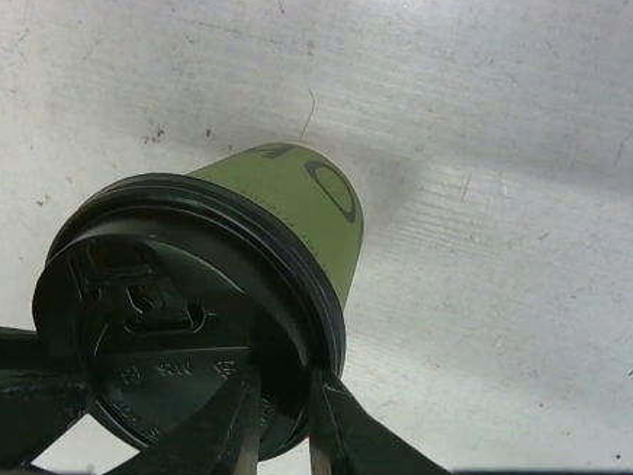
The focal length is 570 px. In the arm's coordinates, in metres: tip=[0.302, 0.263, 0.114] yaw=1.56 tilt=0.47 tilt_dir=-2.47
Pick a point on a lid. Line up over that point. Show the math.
Lid: at (160, 326)
Spot straight below the gripper: (283, 379)
Gap right in the picture ≈ -0.033 m
Gap up in the picture ≈ 0.012 m
Picture right, in the arm's axes = (cos(yaw), sin(yaw)) = (cos(1.56), sin(1.56)) = (0.011, 1.000)
Picture up, in the arm's axes = (-sin(yaw), cos(yaw)) = (-1.000, 0.011)
Move = gap right * picture right + gap up * picture up = -0.033 * (0.011, 1.000) + 0.012 * (-1.000, 0.011) = (-0.012, -0.033) m
Goal = tip + move = (0.302, 0.263) + (-0.012, -0.033) = (0.290, 0.230) m
Length of the move = sqrt((-0.012)^2 + (-0.033)^2) = 0.035 m
Lined up already (within 0.02 m)? 0.035 >= 0.02, so no
